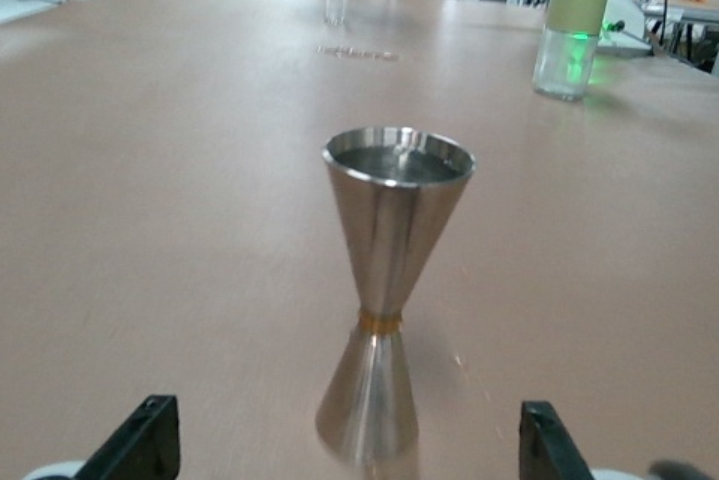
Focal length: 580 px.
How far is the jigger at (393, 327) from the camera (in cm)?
22.4
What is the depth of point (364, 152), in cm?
19.6
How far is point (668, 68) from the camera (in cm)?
107.3
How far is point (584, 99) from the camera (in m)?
0.776
